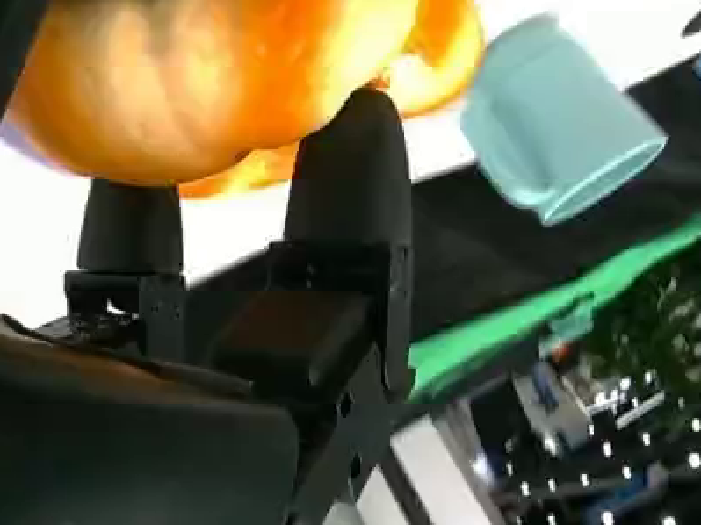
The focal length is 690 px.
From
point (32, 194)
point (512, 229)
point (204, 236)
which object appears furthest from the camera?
point (512, 229)

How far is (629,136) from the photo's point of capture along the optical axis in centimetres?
35.7

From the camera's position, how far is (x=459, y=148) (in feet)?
1.69

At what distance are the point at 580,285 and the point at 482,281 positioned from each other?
6.07 inches

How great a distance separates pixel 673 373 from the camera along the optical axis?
12.495 feet

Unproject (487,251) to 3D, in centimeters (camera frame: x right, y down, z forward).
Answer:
(16.6, -1.3, 85.4)

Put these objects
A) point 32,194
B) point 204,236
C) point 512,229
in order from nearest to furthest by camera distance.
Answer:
point 32,194 < point 204,236 < point 512,229

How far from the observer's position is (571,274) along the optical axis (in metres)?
0.85

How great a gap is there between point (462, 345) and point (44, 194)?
68.1cm

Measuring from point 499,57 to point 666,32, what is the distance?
0.23 meters

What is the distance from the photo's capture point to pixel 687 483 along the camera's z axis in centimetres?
475.8

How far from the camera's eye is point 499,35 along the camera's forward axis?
14.89 inches

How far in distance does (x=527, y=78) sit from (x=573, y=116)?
0.03 meters

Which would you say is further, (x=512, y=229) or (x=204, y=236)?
(x=512, y=229)

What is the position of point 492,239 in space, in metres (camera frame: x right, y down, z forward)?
(0.173, -0.029, 0.858)

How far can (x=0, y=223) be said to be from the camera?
28.8cm

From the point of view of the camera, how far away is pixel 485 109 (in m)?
0.38

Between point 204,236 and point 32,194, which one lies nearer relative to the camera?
point 32,194

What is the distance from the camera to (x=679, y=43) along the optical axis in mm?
570

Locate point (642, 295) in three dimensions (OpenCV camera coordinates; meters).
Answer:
(1.593, 0.181, 3.884)

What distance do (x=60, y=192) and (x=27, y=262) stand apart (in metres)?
0.06

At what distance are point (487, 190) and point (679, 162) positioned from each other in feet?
0.79
